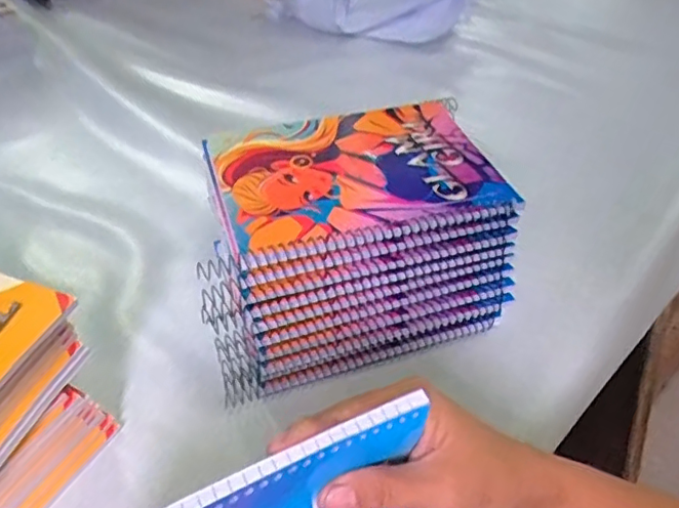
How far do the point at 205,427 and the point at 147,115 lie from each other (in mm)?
444

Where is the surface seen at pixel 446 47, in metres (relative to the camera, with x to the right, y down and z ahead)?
(0.156, -0.302, 0.869)

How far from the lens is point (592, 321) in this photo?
0.49m

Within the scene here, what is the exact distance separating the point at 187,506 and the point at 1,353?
163 mm

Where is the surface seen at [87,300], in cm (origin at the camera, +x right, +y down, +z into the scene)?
(-20.6, 3.8, 48.7)

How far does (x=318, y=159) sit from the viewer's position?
444 mm

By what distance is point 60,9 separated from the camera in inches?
38.24

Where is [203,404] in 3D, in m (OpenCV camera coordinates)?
(-0.096, 0.106, 0.419)

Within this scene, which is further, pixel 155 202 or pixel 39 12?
pixel 39 12

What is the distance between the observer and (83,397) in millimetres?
377

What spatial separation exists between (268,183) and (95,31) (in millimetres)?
640

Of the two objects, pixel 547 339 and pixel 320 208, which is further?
pixel 547 339

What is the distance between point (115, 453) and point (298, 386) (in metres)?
0.13

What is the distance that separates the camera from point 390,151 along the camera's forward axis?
45.3 cm

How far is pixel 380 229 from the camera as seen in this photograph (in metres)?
0.38

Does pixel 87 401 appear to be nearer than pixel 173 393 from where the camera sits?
Yes

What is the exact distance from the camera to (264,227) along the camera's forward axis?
0.38 metres

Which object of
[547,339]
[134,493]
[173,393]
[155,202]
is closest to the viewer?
[134,493]

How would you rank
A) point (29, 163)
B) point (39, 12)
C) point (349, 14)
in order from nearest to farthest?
point (29, 163) → point (349, 14) → point (39, 12)

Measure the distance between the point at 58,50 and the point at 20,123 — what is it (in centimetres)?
16.1

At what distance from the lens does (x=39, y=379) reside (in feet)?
1.17

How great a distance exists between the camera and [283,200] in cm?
40.3

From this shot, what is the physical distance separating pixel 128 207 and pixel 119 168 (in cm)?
7.3
